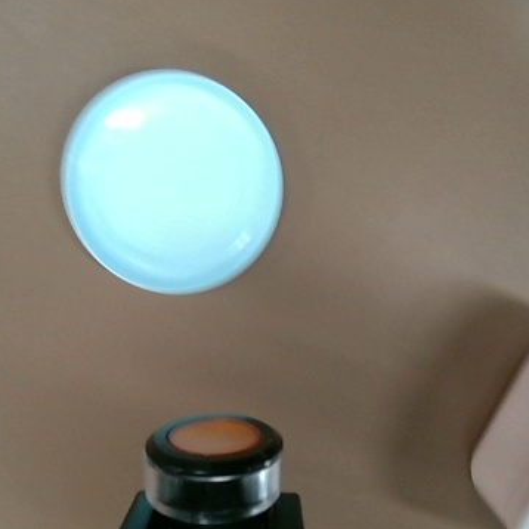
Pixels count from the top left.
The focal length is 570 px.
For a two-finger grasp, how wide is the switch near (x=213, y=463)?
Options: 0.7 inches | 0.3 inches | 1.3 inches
1.3 inches
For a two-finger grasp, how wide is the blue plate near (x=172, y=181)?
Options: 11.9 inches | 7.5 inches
7.5 inches
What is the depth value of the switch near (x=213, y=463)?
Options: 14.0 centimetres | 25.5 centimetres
14.0 centimetres
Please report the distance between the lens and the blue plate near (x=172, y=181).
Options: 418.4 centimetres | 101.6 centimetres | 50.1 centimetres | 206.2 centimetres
50.1 centimetres
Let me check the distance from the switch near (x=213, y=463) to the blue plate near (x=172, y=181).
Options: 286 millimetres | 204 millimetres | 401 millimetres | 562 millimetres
401 millimetres
